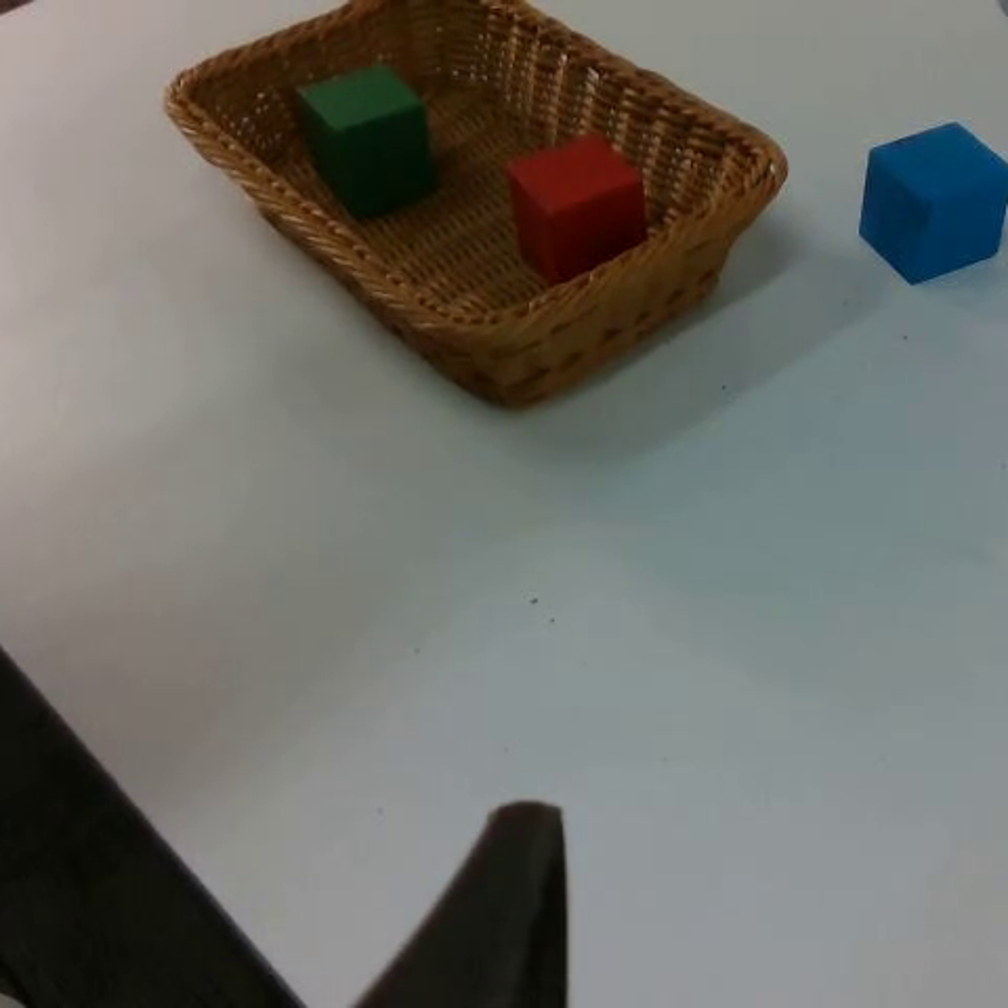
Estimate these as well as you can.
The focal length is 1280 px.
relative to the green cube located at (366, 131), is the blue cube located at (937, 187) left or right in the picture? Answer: right
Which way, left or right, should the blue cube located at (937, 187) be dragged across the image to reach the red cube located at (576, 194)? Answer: left
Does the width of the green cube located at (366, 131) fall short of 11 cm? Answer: yes
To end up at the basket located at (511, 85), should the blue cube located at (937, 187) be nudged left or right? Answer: left
